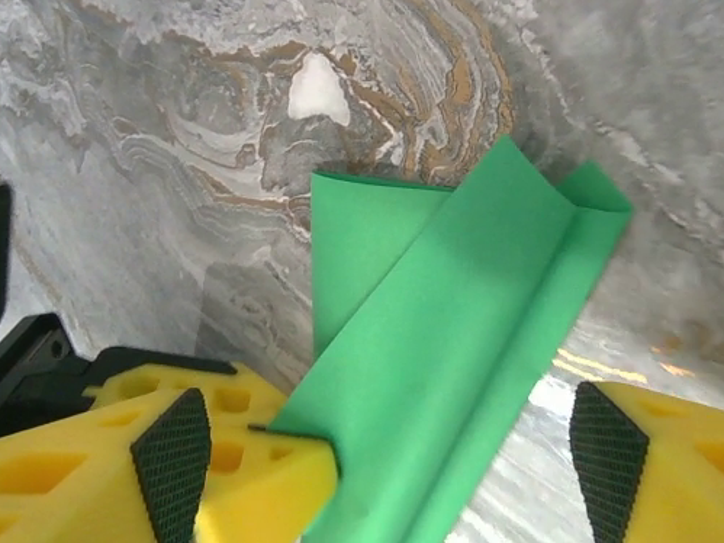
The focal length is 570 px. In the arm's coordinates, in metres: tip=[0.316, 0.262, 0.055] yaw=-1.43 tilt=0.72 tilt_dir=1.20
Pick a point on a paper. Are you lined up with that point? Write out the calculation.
Paper: pixel (454, 299)
Where the gripper would land, going straight down: (482, 351)
Gap right in the image ≈ -0.006 m
Gap up in the image ≈ 0.011 m
Image right, in the arm's axes = (cos(yaw), sin(yaw)) = (cos(-1.43), sin(-1.43)) = (0.140, -0.990)
Image up, in the arm's axes = (-sin(yaw), cos(yaw)) = (0.990, 0.140)
Move = gap right * image right + gap up * image up = -0.006 * (0.140, -0.990) + 0.011 * (0.990, 0.140) = (0.010, 0.007) m
Target = tip + move = (0.316, 0.262) + (0.010, 0.007) = (0.326, 0.269) m
Length of the move = sqrt(0.010^2 + 0.007^2) = 0.012 m
Lined up (within 0.02 m)? 0.012 < 0.02, so yes
